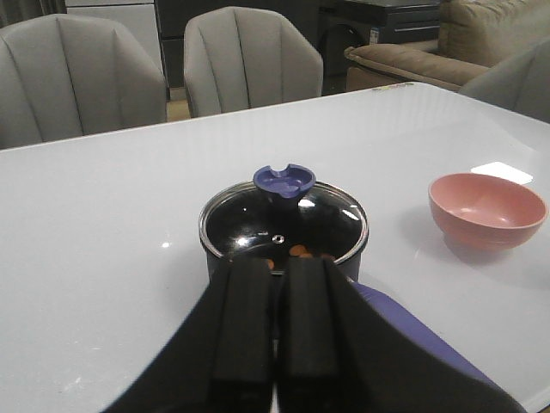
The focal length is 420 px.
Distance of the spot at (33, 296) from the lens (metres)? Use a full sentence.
Seen from the camera, the spot at (33, 296) lies at a depth of 0.468 metres.
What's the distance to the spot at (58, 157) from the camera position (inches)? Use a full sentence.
The distance between the lens and the spot at (58, 157) is 30.6 inches.
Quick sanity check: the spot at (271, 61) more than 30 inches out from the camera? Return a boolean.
True
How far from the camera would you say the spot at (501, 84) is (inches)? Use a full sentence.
The range from the camera to the spot at (501, 84) is 40.4 inches.
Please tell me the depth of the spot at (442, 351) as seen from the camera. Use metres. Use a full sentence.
The spot at (442, 351) has a depth from the camera of 0.353 metres.
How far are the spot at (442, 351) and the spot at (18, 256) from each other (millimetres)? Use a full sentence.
Measured point to point, the spot at (442, 351) and the spot at (18, 256) are 489 millimetres apart.
